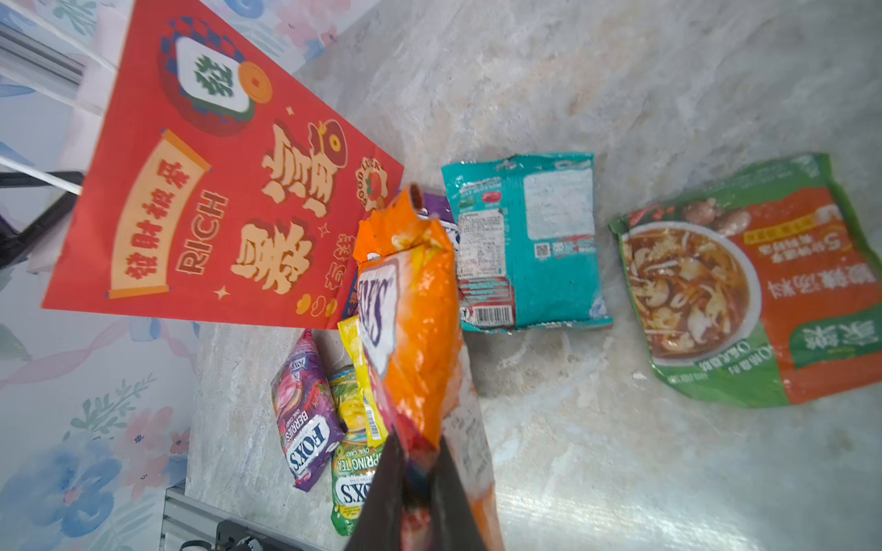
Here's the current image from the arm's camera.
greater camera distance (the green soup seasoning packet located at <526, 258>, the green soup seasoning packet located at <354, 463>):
the green soup seasoning packet located at <354, 463>
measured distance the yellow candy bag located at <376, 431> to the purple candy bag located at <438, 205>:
23.7 centimetres
